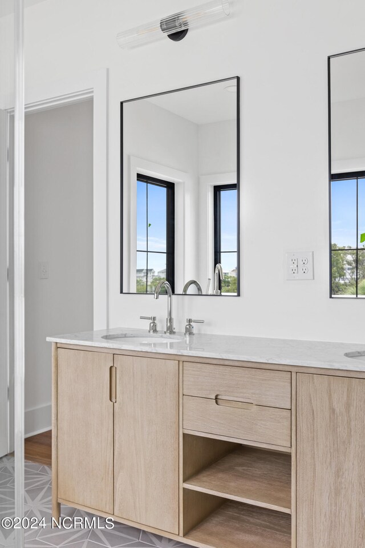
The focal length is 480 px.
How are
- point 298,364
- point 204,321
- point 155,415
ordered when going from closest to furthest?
point 298,364 < point 155,415 < point 204,321

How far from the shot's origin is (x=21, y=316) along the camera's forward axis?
3.44 ft

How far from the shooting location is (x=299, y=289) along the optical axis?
1.99m

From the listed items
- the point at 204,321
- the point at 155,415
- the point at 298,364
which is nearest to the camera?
the point at 298,364

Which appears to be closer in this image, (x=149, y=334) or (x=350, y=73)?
(x=350, y=73)

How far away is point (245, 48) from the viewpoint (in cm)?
212

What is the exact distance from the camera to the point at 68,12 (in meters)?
2.67

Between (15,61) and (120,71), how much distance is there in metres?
1.56

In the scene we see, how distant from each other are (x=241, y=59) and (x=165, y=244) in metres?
0.90

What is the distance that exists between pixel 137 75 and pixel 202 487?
76.6 inches

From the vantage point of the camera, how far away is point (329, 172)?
191 cm

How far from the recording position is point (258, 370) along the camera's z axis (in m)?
1.61

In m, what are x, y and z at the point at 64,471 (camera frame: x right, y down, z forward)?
(-0.51, 0.86, 2.08)

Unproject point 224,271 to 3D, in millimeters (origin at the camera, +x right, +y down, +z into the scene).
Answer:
(189, -12, 2166)

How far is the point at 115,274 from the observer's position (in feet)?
8.27

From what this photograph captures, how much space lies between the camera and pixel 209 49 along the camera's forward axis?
2225 mm

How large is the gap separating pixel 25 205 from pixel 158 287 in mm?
1556

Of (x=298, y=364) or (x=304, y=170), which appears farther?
(x=304, y=170)

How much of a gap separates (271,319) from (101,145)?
1.30 m

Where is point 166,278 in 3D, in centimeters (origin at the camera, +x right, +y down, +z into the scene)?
(-8, 2, 235)

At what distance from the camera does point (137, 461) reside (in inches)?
73.6

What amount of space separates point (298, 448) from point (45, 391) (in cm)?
231
